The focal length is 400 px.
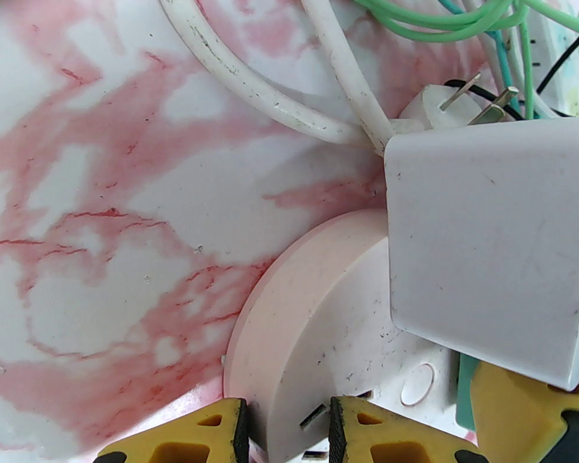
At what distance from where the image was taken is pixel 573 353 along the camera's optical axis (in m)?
0.052

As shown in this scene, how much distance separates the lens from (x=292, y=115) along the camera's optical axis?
4.05 inches

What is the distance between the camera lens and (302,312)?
0.090 m

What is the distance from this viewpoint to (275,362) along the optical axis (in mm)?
88

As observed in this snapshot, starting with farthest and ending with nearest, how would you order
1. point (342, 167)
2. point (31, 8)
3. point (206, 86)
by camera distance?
1. point (342, 167)
2. point (206, 86)
3. point (31, 8)

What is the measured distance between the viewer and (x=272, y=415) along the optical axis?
8.6 cm

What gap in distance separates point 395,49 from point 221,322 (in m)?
0.107

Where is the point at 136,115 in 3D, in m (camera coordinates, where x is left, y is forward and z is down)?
(0.035, 0.082, -0.026)

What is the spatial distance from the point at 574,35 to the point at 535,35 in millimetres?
67

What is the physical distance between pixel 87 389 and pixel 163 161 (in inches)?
2.36

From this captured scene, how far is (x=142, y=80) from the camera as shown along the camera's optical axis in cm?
8.1

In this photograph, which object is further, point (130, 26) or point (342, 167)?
point (342, 167)

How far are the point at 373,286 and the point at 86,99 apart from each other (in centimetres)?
8.1

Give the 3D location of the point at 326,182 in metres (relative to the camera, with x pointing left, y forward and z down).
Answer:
(-0.011, 0.116, -0.014)

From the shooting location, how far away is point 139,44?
7.9cm

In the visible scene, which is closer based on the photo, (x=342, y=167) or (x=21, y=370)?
(x=21, y=370)

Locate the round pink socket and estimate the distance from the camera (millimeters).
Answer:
(320, 291), 91 millimeters

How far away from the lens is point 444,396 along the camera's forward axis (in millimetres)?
127
